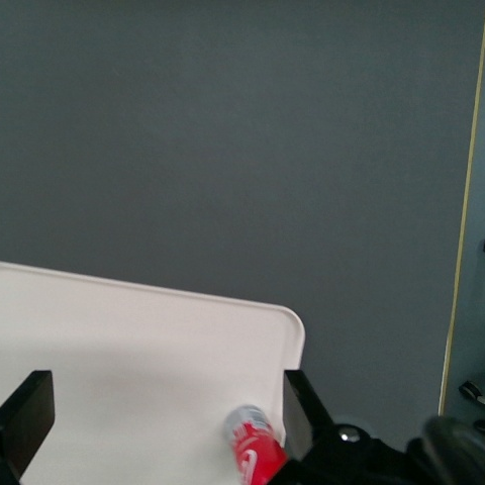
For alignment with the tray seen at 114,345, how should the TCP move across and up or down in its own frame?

7.0 cm left; 8.7 cm down

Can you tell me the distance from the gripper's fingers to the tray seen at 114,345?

27.1 cm

